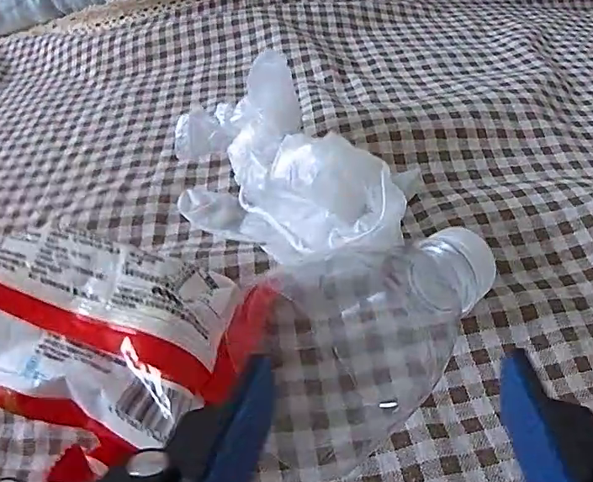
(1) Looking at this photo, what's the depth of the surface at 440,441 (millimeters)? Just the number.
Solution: 158
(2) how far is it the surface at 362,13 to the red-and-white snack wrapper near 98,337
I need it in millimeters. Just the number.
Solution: 366
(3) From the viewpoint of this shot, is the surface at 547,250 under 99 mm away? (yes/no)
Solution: No
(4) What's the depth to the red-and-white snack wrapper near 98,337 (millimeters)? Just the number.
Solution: 169
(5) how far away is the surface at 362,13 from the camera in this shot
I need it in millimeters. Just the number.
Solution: 424
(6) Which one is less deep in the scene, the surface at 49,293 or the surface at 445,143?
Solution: surface at 49,293
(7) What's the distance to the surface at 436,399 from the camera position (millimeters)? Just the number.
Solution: 170
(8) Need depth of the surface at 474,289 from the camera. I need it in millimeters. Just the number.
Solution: 192
